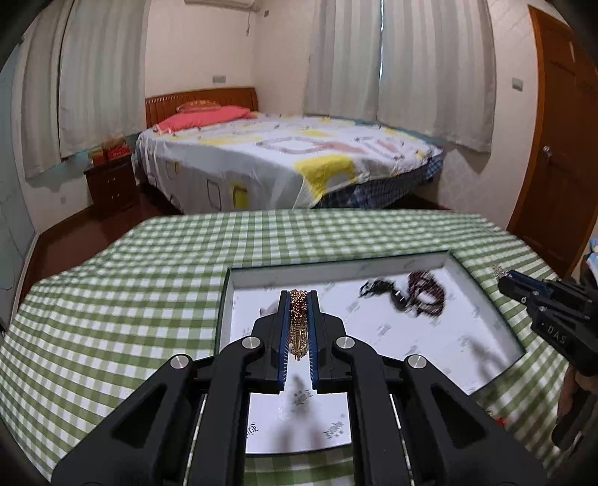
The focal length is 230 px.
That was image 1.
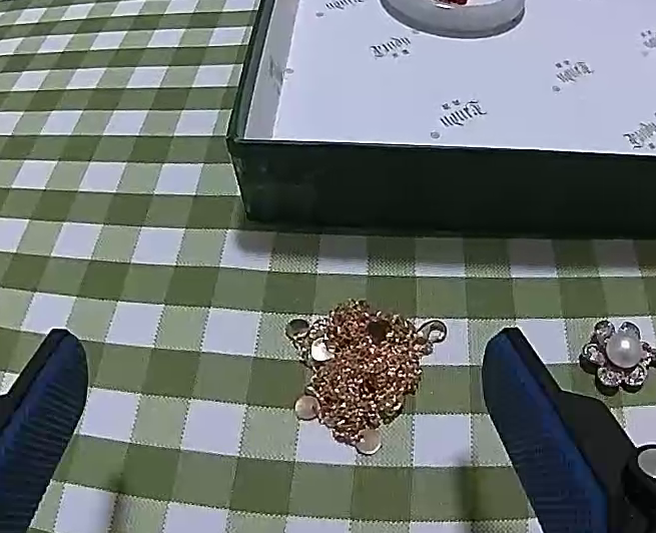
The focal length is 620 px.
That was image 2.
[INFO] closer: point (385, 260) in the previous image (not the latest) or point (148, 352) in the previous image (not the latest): Point (148, 352) in the previous image (not the latest)
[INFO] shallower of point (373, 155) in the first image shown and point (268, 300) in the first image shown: Point (268, 300) in the first image shown
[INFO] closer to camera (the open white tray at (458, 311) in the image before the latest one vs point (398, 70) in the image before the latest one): The open white tray at (458, 311) in the image before the latest one
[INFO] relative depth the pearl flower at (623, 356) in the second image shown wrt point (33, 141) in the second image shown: -6 cm
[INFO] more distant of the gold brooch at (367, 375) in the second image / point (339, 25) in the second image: Point (339, 25) in the second image
